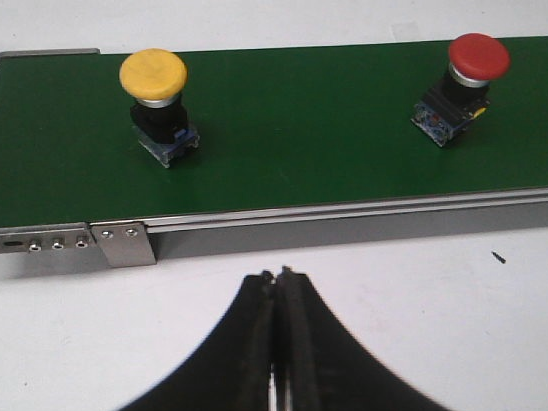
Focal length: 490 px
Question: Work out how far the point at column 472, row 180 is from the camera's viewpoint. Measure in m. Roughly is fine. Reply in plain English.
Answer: The camera is 0.36 m from the point at column 472, row 180.

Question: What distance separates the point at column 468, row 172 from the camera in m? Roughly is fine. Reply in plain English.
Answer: Looks like 0.36 m.

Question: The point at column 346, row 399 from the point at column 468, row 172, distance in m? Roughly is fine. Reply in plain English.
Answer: I'd say 0.33 m.

